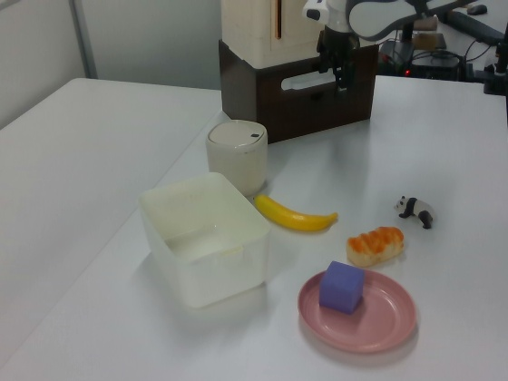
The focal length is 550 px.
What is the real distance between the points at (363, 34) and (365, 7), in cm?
5.0
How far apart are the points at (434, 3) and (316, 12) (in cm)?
28.9
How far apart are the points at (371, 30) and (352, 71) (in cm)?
20.1
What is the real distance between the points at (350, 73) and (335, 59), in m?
0.052
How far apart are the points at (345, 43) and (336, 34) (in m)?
0.030
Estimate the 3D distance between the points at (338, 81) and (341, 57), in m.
0.055
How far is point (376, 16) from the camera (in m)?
1.001
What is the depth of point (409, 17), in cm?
98.2
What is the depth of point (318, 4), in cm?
117.1
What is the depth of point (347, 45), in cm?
120.3
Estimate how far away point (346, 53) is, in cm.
121.9
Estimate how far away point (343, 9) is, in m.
1.128
